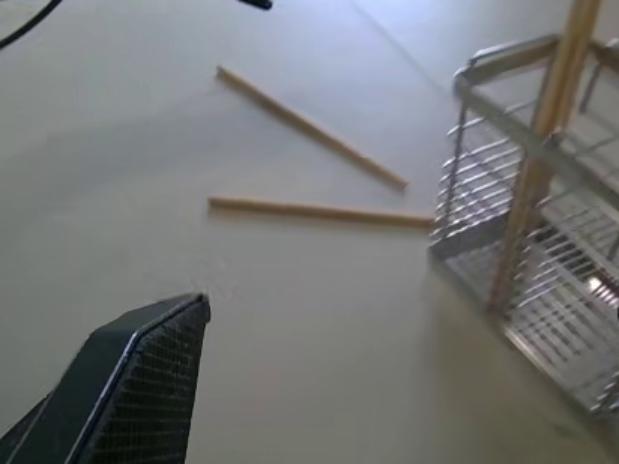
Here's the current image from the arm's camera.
what's the real distance the surface at [146, 457] to the surface at [194, 87]
Roughly is fine. Write numbers in words. Five hundred thirteen millimetres.
Determine whether the surface at [295, 131] is positioned farther from the camera than the surface at [544, 302]. Yep.
Of the surface at [268, 149] and the surface at [147, 325], which is a longer way from the camera? The surface at [268, 149].
Which is at less depth: the surface at [194, 87] or the surface at [146, 457]? The surface at [146, 457].
